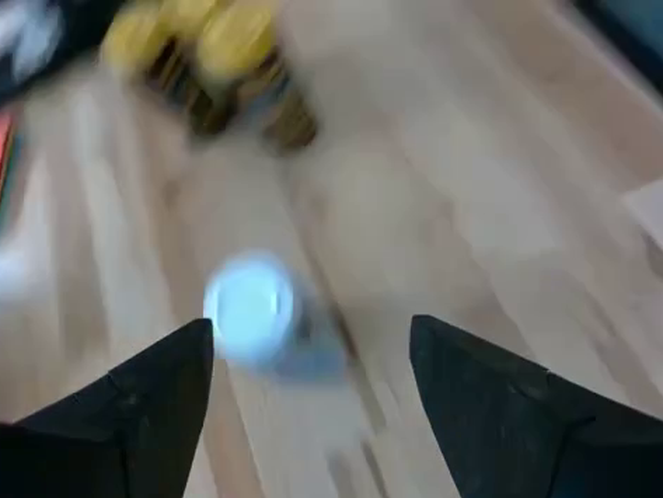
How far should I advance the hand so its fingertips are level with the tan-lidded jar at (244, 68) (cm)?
19.8
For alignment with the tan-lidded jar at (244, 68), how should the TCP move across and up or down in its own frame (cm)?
left: 2.8 / up: 6.9
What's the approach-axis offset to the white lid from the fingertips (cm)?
8.7
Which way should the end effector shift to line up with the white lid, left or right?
left
